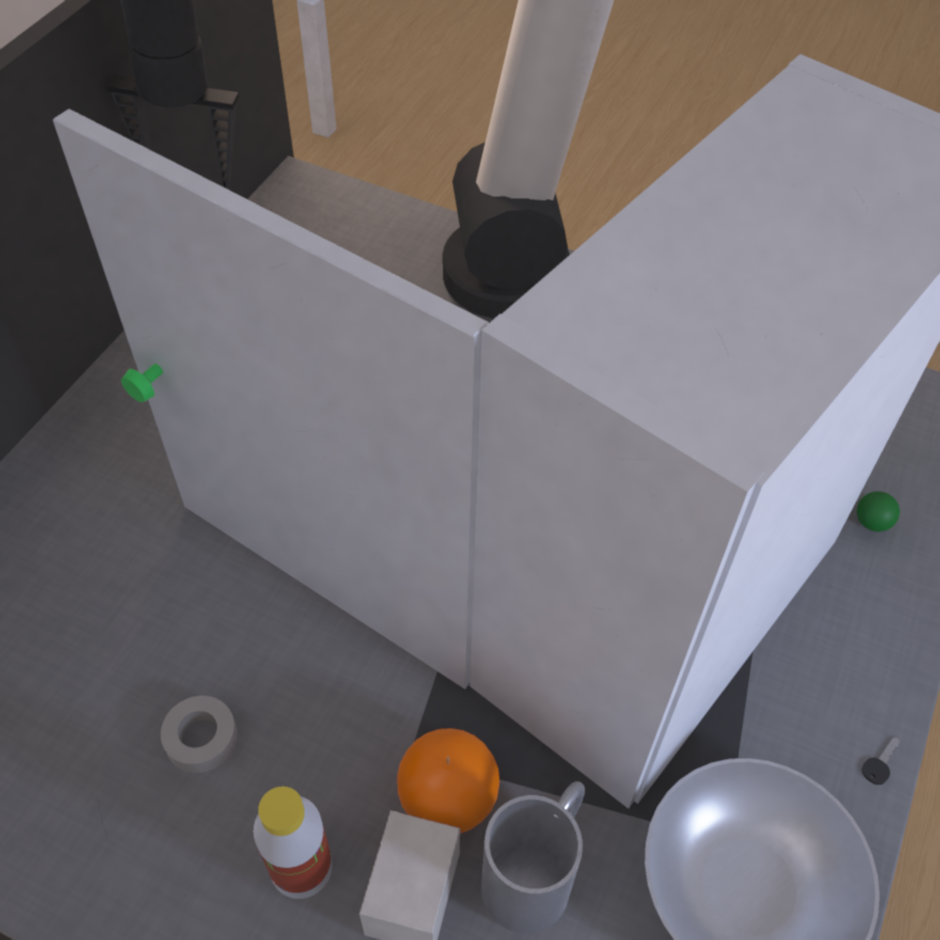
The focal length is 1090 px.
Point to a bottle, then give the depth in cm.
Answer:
(292,843), 75.0 cm

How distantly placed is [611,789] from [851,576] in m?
0.32

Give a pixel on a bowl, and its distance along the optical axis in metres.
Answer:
(759, 858), 0.848 metres

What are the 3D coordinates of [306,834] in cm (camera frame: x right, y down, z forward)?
(-11.3, 25.3, 75.6)

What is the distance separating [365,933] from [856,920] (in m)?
0.36

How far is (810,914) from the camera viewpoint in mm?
822

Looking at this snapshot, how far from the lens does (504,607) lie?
791mm

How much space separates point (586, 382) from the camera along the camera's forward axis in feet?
1.86

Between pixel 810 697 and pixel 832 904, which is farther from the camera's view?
pixel 810 697

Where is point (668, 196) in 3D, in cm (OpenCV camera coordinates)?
(12.0, -16.5, 65.7)

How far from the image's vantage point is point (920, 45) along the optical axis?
312.4 centimetres

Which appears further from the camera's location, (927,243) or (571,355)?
(927,243)

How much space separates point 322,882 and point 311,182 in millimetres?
844

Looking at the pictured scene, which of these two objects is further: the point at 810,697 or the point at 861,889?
the point at 810,697

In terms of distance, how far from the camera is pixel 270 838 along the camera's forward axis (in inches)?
29.45

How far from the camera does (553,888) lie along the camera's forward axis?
0.73 meters

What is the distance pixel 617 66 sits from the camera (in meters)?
3.04

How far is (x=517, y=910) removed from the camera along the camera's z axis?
0.77 metres

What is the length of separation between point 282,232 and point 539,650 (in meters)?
0.35
